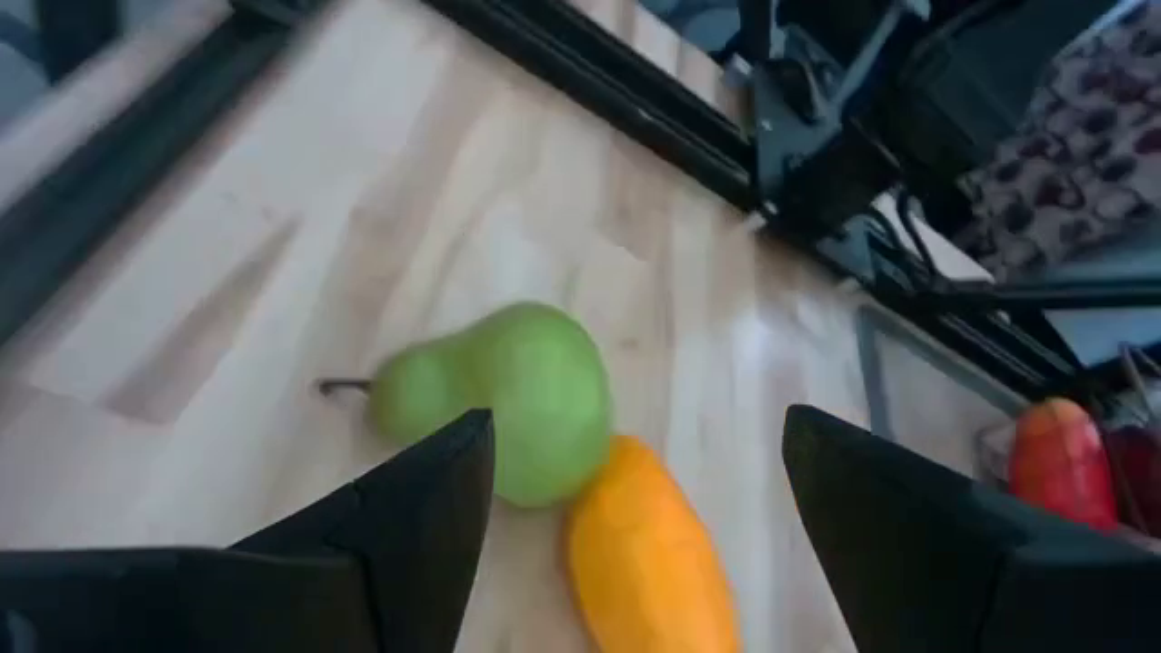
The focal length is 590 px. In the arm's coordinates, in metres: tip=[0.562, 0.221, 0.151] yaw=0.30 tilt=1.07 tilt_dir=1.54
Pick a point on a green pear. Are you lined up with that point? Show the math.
Green pear: pixel (517, 365)
Where the gripper would land if lowered vertically: (415, 587)
Error right in the image ≈ 0.009 m
Error up in the image ≈ 0.066 m
Image right, in the arm's axes = (cos(yaw), sin(yaw)) = (cos(0.30), sin(0.30)) = (0.955, 0.296)
Image up, in the arm's axes = (-sin(yaw), cos(yaw)) = (-0.296, 0.955)
Move = error right × image right + error up × image up = 0.009 × (0.955, 0.296) + 0.066 × (-0.296, 0.955) = (-0.011, 0.066) m
Target = tip + move = (0.562, 0.221) + (-0.011, 0.066) = (0.551, 0.287) m
Distance to move = √((-0.011)² + 0.066²) = 0.067 m
Lined up (within 0.02 m)? 0.067 ≥ 0.02, so no
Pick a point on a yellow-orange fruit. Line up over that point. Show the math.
Yellow-orange fruit: pixel (650, 586)
Where the gripper would land if lowered vertically: (415, 587)
Error right in the image ≈ 0.074 m
Error up in the image ≈ 0.001 m
Image right, in the arm's axes = (cos(yaw), sin(yaw)) = (cos(0.30), sin(0.30)) = (0.955, 0.296)
Image up, in the arm's axes = (-sin(yaw), cos(yaw)) = (-0.296, 0.955)
Move = error right × image right + error up × image up = 0.074 × (0.955, 0.296) + 0.001 × (-0.296, 0.955) = (0.070, 0.023) m
Target = tip + move = (0.562, 0.221) + (0.070, 0.023) = (0.632, 0.244) m
Distance to move = √(0.070² + 0.023²) = 0.074 m
Lined up already (within 0.02 m)? 0.074 ≥ 0.02, so no
